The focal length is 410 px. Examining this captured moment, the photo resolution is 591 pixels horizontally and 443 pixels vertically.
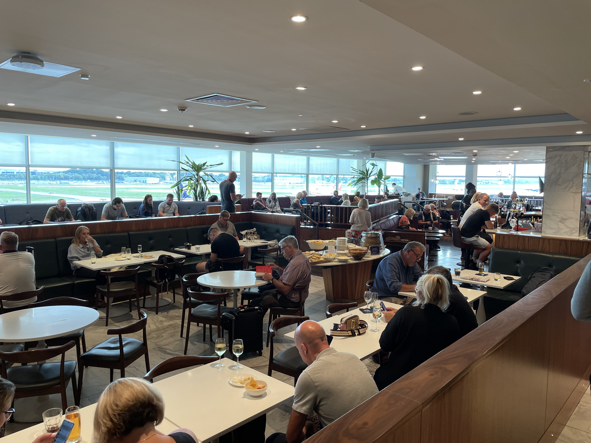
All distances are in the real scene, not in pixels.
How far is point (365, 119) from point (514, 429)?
6118 millimetres

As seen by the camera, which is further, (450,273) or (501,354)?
(450,273)

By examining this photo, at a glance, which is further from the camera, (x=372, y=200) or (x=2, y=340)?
(x=372, y=200)

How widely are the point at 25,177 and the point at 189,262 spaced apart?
7.01m

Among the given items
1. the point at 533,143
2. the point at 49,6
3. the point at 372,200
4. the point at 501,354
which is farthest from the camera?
the point at 372,200

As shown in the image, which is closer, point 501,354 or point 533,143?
point 501,354

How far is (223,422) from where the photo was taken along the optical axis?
191 centimetres

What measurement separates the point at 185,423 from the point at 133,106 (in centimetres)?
591

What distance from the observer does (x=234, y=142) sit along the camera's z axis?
10.9 meters

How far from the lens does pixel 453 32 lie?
2180 mm

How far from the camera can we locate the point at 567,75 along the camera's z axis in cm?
302

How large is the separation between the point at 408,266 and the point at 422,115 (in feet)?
12.0

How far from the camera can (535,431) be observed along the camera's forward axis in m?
2.59

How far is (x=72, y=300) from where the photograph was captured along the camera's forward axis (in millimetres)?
3713

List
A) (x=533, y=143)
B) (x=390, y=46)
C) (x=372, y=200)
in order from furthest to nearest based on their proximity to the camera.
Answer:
(x=372, y=200)
(x=533, y=143)
(x=390, y=46)

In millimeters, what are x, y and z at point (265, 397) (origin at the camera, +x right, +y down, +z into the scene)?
(-157, 909, 2143)

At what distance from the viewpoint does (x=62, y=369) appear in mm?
2783

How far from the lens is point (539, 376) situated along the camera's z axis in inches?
99.9

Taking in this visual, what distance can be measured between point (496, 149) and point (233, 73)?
9.85 metres

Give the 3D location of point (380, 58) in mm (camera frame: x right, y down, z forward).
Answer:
(782, -1500, 3824)

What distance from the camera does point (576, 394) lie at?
11.3ft

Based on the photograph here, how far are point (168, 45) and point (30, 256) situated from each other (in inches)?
103

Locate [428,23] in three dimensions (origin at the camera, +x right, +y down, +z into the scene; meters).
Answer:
(0.66, -0.98, 2.05)
